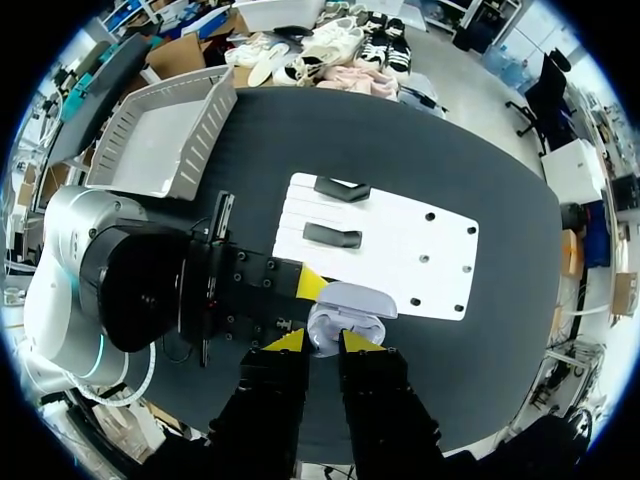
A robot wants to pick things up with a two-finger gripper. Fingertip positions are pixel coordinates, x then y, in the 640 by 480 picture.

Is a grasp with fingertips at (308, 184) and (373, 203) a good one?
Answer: Yes

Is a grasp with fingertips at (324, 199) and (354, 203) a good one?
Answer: No

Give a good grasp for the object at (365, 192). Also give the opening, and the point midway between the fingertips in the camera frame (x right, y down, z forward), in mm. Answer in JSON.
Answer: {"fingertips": [[336, 208], [343, 179]], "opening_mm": 41, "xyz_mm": [21, -74, 266]}

